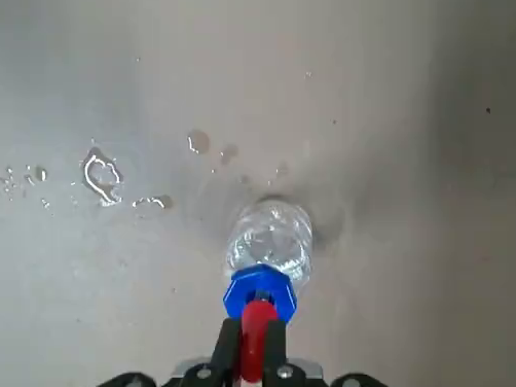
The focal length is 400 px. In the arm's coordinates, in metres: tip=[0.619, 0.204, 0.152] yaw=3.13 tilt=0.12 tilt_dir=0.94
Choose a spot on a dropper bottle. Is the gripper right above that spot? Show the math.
Dropper bottle: at (269, 245)
Where the gripper would land: (264, 301)
Offset right in the image ≈ -0.002 m
Offset up in the image ≈ 0.012 m
Image right, in the arm's axes = (cos(yaw), sin(yaw)) = (cos(3.13), sin(3.13)) = (-1.000, 0.012)
Image up, in the arm's axes = (-sin(yaw), cos(yaw)) = (-0.012, -1.000)
Move = offset right × image right + offset up × image up = -0.002 × (-1.000, 0.012) + 0.012 × (-0.012, -1.000) = (0.002, -0.012) m
New position = tip + move = (0.619, 0.204) + (0.002, -0.012) = (0.621, 0.192) m
Distance to move = √(0.002² + (-0.012)²) = 0.012 m
Lined up (within 0.02 m)? 0.012 < 0.02, so yes
